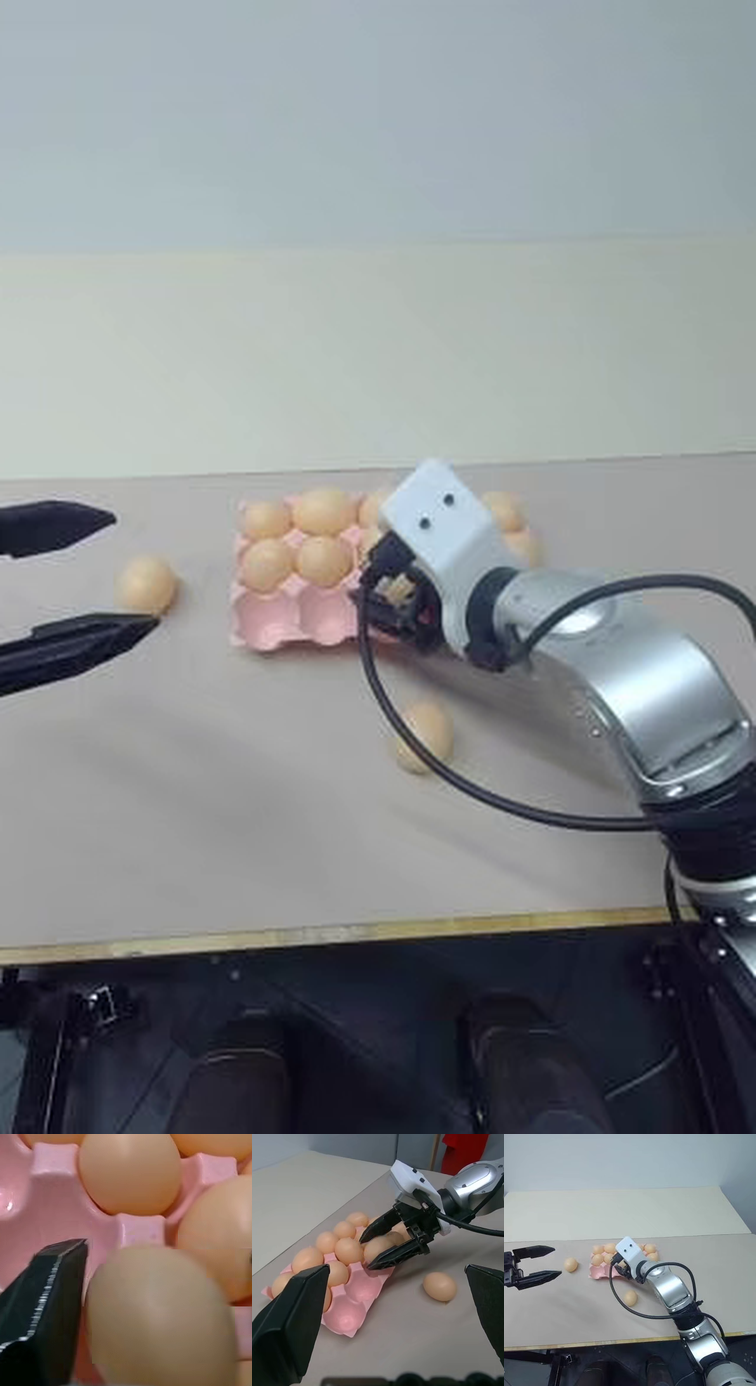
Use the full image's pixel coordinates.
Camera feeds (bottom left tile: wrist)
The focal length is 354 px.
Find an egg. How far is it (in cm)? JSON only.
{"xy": [164, 1329], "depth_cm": 7.9}
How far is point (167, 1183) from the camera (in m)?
0.13
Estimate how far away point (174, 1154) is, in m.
0.13
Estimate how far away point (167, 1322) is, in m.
0.08
